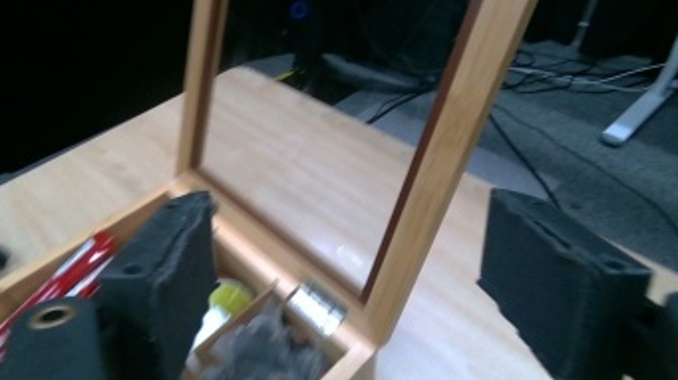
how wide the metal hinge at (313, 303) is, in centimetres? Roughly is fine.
2 centimetres.

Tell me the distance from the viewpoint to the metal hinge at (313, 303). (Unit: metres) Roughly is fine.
0.28 metres.

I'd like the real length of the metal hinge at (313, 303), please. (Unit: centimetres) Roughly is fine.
4 centimetres.

